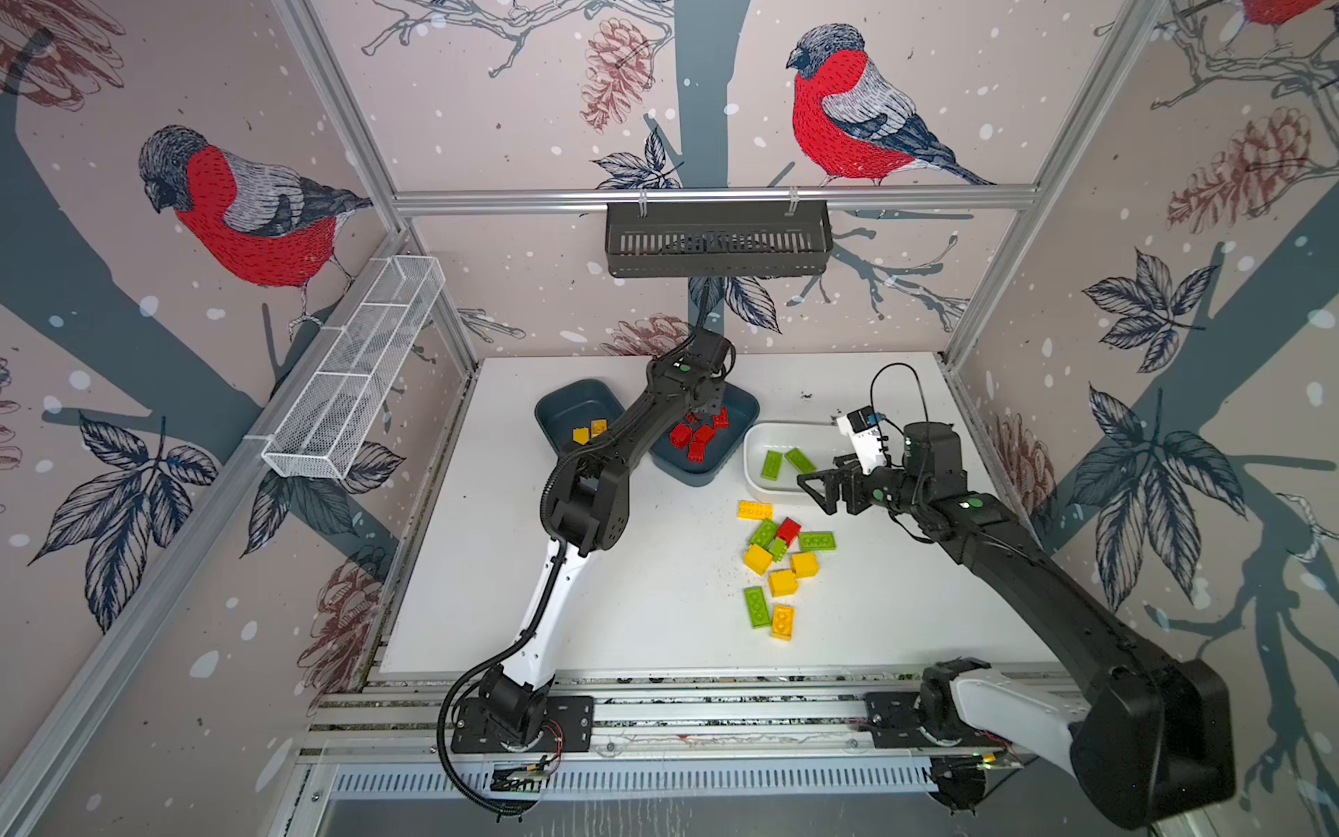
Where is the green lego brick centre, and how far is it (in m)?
(763, 536), 0.941 m
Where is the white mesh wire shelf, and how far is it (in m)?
(353, 379), 0.788 m
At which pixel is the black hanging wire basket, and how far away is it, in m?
(792, 236), 0.974 m
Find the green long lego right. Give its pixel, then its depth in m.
(811, 542), 0.935 m
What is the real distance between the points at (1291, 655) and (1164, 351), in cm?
37.7
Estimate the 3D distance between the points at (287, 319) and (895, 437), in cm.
111.6
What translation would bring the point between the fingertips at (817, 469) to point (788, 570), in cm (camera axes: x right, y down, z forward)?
-3.5, 18.4, 6.0
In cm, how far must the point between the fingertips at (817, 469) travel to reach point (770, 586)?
22.6
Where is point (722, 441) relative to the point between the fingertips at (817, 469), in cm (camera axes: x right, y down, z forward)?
-13.8, -3.1, 21.0
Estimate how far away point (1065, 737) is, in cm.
47.2
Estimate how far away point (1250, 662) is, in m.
0.597
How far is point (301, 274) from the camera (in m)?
0.771
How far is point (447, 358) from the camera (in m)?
1.218
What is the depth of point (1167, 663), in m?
0.420
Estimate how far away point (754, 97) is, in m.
0.873
